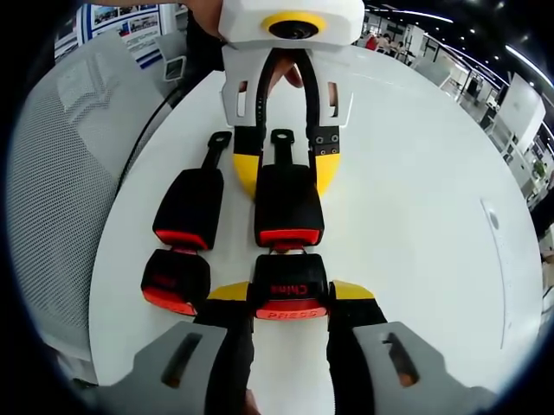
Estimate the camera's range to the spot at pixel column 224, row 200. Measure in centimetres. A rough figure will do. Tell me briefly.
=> Estimated at 16 cm.
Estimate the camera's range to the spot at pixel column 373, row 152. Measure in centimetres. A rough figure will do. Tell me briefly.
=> Estimated at 20 cm.
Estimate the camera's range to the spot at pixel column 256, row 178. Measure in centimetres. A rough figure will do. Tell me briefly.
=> Estimated at 14 cm.
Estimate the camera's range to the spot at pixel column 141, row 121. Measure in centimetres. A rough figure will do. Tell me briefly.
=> Estimated at 21 cm.
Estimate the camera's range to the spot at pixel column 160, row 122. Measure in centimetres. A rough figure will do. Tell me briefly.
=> Estimated at 25 cm.
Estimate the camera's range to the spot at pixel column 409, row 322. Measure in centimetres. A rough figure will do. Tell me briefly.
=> Estimated at 11 cm.
